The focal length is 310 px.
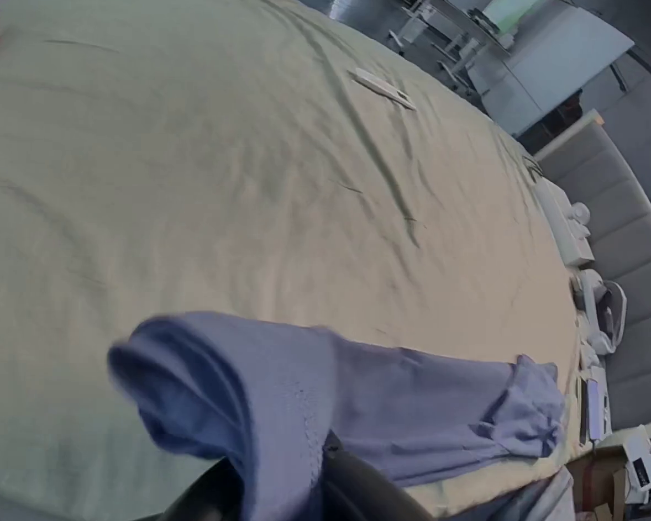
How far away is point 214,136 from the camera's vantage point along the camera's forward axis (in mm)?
345

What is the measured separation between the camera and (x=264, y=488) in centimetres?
6.7

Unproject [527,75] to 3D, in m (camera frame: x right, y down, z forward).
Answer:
(2.132, -2.008, 2.538)

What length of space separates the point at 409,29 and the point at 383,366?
406.4 centimetres

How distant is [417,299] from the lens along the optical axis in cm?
38.1

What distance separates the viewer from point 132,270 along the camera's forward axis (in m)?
0.23

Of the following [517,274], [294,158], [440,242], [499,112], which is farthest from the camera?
[499,112]

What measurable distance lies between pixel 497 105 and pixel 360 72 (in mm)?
3211

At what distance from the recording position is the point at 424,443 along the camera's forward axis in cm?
28.0

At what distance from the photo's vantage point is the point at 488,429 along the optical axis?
13.03 inches

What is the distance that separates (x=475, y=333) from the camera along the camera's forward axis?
0.41 metres

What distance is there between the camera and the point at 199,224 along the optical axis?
283mm

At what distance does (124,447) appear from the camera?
0.17 m

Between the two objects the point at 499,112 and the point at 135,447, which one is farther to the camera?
the point at 499,112

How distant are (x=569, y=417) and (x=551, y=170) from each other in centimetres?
104.1

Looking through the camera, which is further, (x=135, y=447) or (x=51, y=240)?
(x=51, y=240)

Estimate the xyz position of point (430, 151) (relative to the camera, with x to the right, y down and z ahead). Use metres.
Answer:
(0.214, -0.224, 0.599)

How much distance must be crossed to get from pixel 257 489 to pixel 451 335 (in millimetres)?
370

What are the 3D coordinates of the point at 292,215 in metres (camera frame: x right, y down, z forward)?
(-0.036, -0.050, 0.342)

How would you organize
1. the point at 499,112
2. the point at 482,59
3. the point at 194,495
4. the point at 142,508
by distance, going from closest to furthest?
the point at 194,495, the point at 142,508, the point at 499,112, the point at 482,59

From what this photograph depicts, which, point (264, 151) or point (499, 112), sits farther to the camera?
point (499, 112)

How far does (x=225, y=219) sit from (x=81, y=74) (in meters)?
0.32

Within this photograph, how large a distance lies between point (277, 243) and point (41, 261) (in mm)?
226
